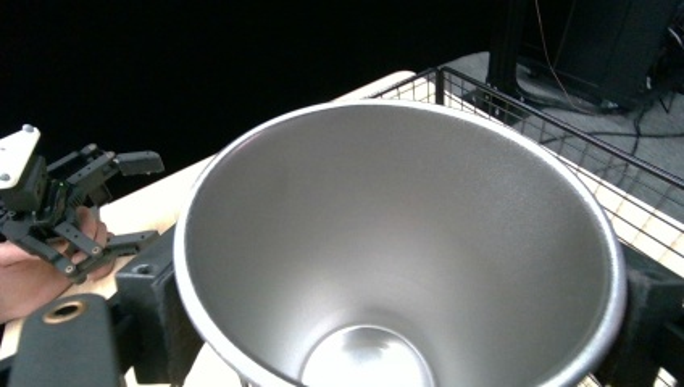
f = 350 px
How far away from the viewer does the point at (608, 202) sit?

Close to 0.329 meters.

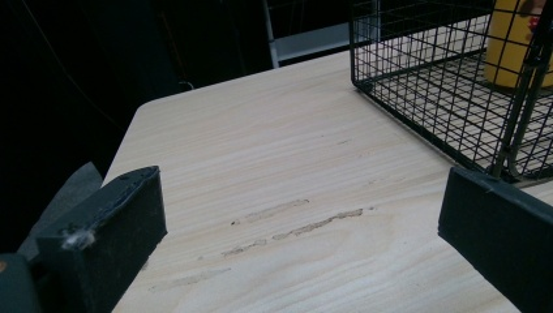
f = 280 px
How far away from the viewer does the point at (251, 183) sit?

Close to 0.244 meters.

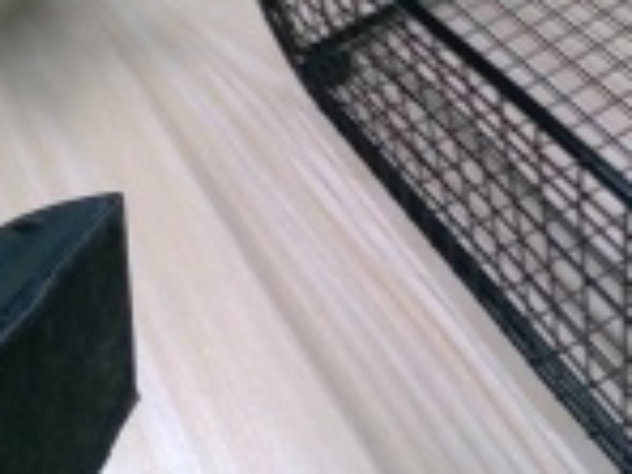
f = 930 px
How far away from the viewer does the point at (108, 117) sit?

Close to 0.375 meters.

